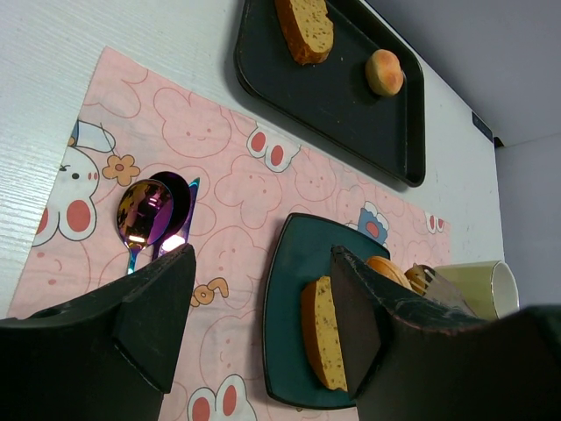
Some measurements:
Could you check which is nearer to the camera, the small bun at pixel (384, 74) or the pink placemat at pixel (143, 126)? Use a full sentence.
In the comparison between the small bun at pixel (384, 74) and the pink placemat at pixel (143, 126), the closer to the camera is the pink placemat.

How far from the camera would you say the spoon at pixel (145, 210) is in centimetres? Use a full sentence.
The spoon at pixel (145, 210) is at a depth of 24.9 cm.

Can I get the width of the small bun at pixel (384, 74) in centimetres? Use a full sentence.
Width-wise, the small bun at pixel (384, 74) comes in at 5.3 cm.

